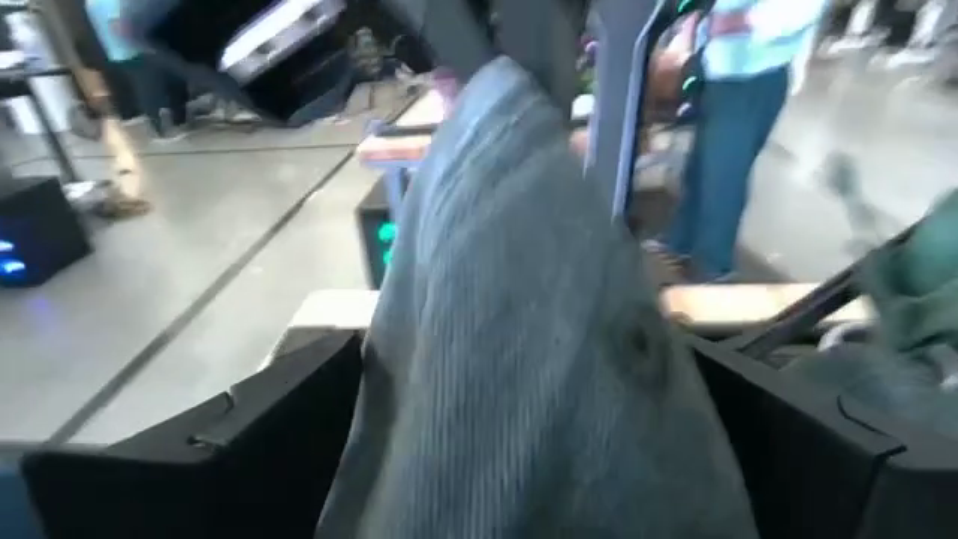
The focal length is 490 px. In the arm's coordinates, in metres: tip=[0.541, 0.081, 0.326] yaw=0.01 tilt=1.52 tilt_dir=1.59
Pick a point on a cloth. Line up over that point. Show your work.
Cloth: pixel (536, 433)
Where the gripper would land: (527, 358)
Gap right in the picture ~ 0.000 m
Gap up in the picture ~ -0.041 m
Picture right, in the arm's axes = (cos(yaw), sin(yaw)) = (cos(0.01), sin(0.01)) = (1.000, 0.010)
Picture up, in the arm's axes = (-sin(yaw), cos(yaw)) = (-0.010, 1.000)
Move = gap right * picture right + gap up * picture up = 0.000 * (1.000, 0.010) + (-0.041) * (-0.010, 1.000) = (0.000, -0.041) m
Goal = tip + move = (0.541, 0.081) + (0.000, -0.041) = (0.541, 0.040) m
Distance to move = sqrt(0.000**2 + (-0.041)**2) = 0.041 m
Lined up already (within 0.02 m)? 0.041 >= 0.02, so no
